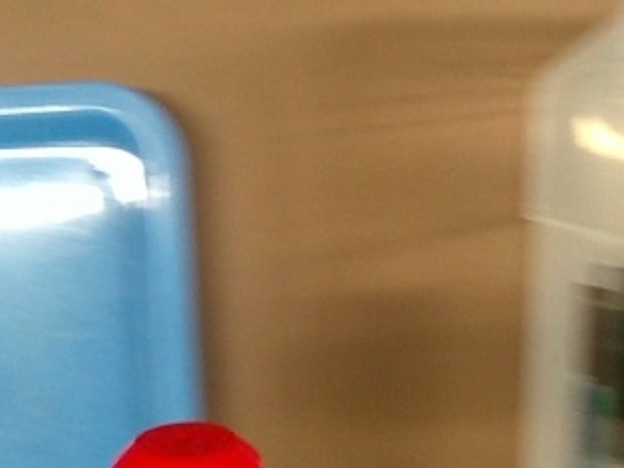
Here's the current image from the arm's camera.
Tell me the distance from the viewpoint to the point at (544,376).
The range from the camera to the point at (544,376) is 37.9 centimeters.
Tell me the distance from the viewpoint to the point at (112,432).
The range from the camera to the point at (112,432) is 37.0 centimeters.
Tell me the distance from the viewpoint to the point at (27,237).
The range from the camera to the point at (27,237) is 36.1 centimeters.
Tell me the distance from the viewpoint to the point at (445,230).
The range from the camera to the point at (445,230) is 37.6 centimeters.
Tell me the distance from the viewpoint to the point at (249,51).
The range from the camera to the point at (249,51) is 36.4 centimeters.
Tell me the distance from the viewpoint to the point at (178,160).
The range from the camera to the point at (178,160) is 33.8 centimeters.
